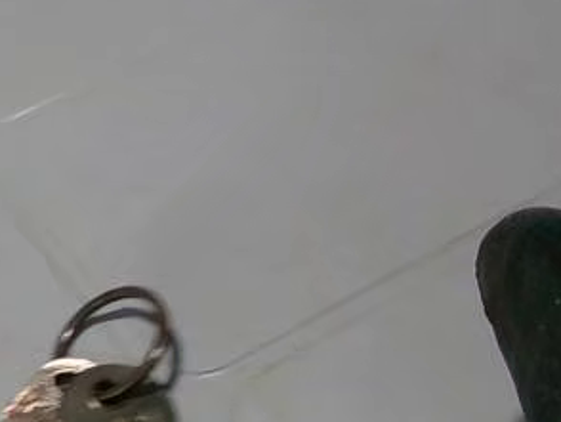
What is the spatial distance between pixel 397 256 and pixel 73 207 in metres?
0.085

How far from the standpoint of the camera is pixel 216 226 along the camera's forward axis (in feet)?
0.618

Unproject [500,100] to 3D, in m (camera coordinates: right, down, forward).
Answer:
(0.056, -0.028, 0.208)

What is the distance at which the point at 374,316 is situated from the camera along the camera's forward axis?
0.539 ft

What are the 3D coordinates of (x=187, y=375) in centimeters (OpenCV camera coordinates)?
(-1.9, 3.4, 15.9)

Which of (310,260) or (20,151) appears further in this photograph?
(20,151)

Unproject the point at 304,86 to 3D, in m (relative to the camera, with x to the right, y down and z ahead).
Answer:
(0.006, -0.036, 0.225)

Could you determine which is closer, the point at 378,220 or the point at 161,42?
the point at 378,220

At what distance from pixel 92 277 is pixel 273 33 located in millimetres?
107

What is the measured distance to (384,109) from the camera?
0.211 m

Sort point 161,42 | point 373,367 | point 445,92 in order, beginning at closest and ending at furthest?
point 373,367 → point 445,92 → point 161,42

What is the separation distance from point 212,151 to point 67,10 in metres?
0.113

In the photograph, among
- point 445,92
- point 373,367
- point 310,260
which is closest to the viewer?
point 373,367

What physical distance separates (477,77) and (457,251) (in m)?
0.063

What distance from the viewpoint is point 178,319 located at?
0.169 m

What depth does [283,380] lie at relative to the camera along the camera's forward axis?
15.5 centimetres

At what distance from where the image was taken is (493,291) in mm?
107

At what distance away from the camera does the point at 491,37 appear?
0.228m

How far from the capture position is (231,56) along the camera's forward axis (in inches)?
9.55

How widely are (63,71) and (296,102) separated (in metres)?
0.085

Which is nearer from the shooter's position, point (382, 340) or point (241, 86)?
point (382, 340)

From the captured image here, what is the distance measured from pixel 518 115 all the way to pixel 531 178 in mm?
23

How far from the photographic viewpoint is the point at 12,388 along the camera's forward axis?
6.32 inches
